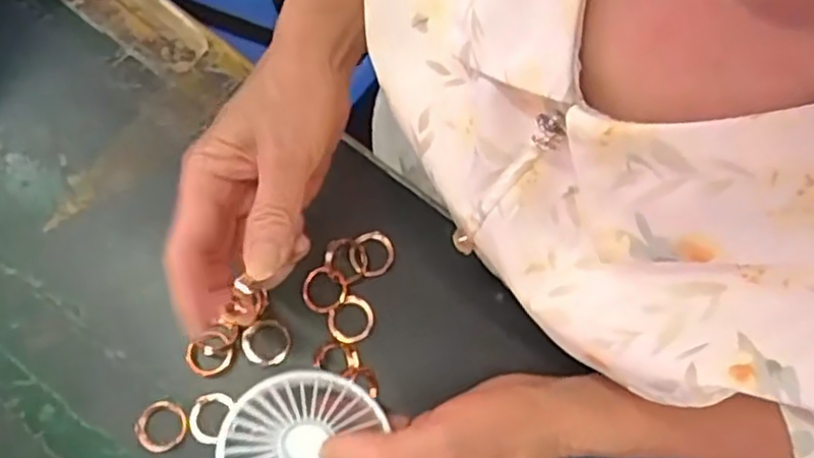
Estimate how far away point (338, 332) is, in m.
0.44
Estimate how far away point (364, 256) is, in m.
0.45
